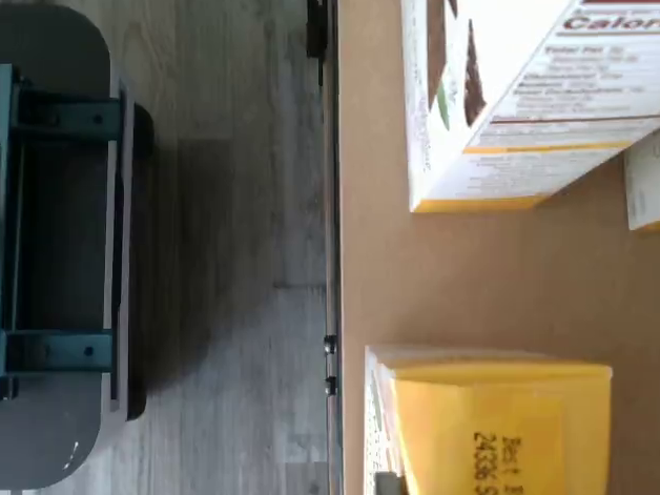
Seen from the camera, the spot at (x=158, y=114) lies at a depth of 39.8 in.
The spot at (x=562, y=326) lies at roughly 10.2 in from the camera.
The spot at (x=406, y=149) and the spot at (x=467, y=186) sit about 2.3 in from each other.
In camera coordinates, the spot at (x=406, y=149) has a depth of 10.6 in.
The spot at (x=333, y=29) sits 11.6 in from the camera.
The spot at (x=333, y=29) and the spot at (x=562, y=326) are 6.6 in apart.
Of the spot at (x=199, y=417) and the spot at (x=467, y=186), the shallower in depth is the spot at (x=467, y=186).
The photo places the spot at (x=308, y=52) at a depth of 40.1 in.
